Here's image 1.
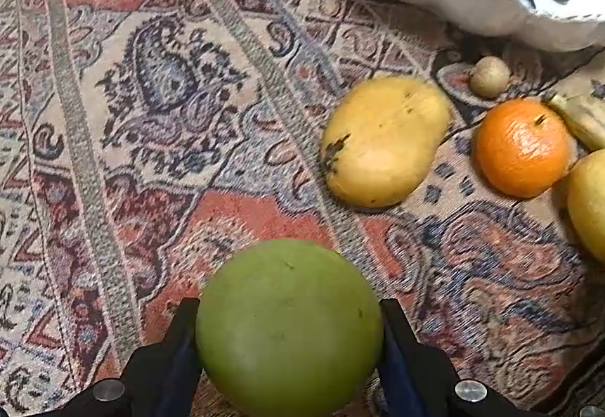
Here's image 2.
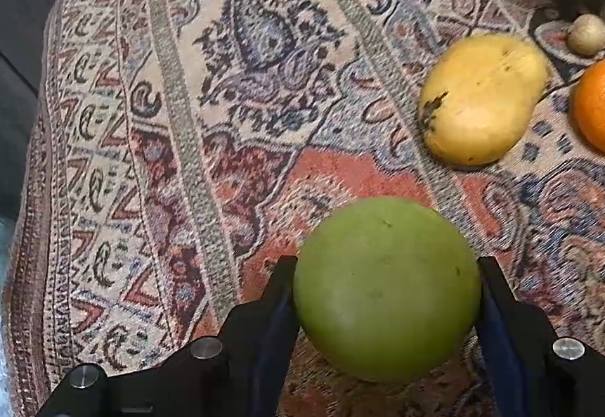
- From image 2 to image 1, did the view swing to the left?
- no
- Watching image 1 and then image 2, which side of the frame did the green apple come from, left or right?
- left
